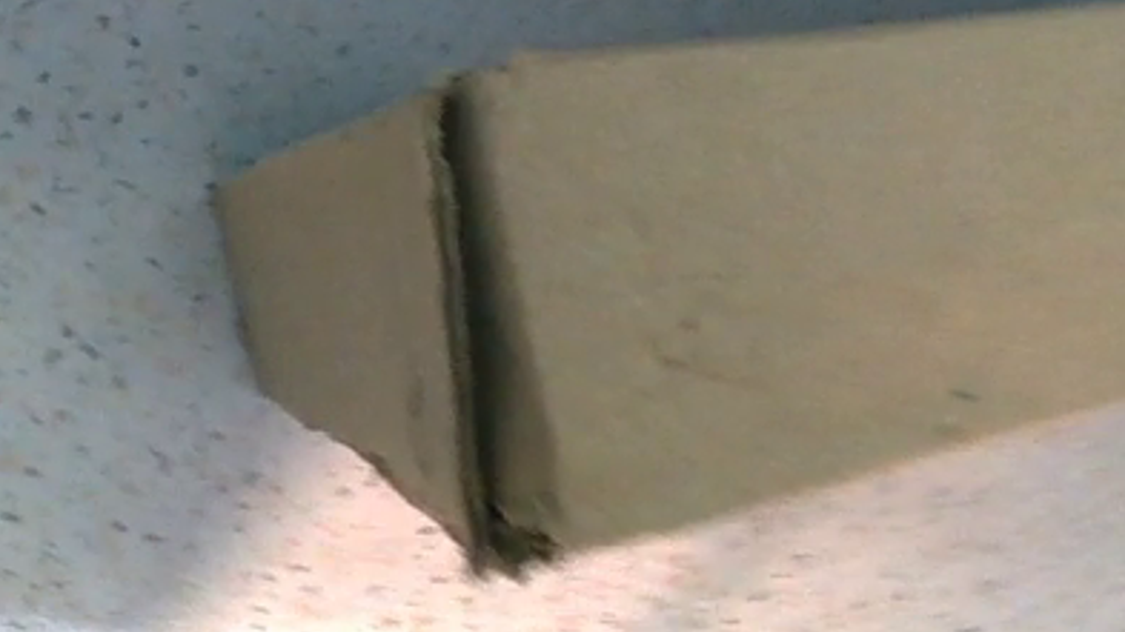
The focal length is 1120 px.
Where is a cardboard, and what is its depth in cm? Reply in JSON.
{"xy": [608, 295], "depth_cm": 11.6}
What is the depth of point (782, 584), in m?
0.33
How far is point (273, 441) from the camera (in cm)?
26.6
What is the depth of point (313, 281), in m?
0.18
